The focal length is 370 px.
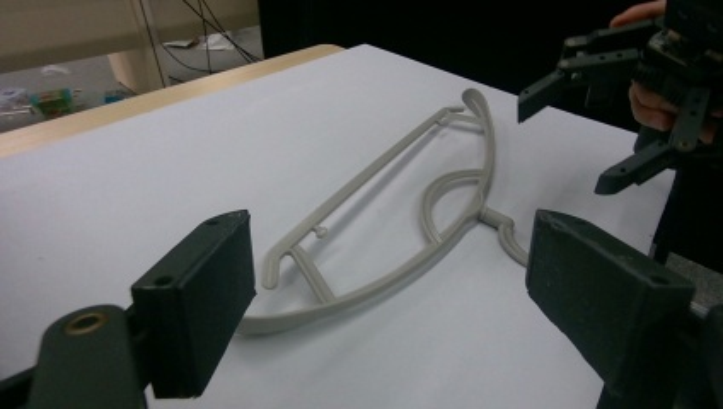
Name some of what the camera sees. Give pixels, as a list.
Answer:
- hanger (358, 295)

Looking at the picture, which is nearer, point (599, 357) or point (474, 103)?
point (599, 357)

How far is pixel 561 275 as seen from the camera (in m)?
0.085

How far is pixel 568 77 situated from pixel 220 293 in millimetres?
289

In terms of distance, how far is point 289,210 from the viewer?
32.2 centimetres

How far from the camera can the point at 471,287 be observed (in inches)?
10.71

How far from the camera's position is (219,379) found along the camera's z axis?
20.7 centimetres

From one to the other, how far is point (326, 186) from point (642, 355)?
0.992 ft

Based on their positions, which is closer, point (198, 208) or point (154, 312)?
point (154, 312)

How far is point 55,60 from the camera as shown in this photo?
139.3cm

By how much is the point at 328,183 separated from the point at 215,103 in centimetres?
21.5

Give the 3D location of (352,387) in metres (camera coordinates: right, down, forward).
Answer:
(-0.006, 0.104, 0.210)

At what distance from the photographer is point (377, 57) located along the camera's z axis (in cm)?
63.7

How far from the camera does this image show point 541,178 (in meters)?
0.386

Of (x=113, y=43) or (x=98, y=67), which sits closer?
(x=113, y=43)

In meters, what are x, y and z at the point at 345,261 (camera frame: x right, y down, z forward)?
(-0.013, 0.043, 0.282)

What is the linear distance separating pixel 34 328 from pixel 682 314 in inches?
11.97

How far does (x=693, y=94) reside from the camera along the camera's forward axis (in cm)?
23.0
